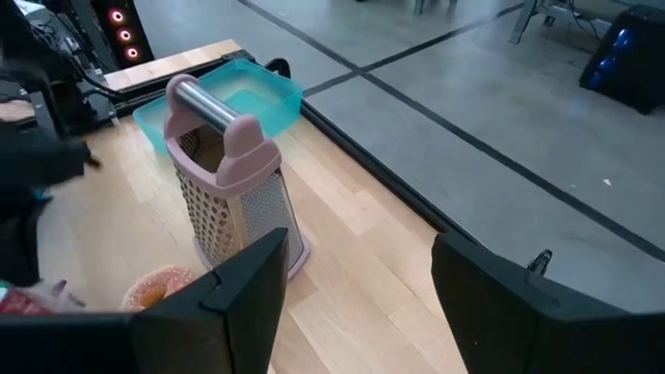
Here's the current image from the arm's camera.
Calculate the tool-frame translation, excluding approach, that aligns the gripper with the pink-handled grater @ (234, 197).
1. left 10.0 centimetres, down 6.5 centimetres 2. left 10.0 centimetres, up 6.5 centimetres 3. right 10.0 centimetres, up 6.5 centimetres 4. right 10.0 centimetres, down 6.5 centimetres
1
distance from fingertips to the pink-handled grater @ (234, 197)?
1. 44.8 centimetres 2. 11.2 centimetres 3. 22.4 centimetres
3
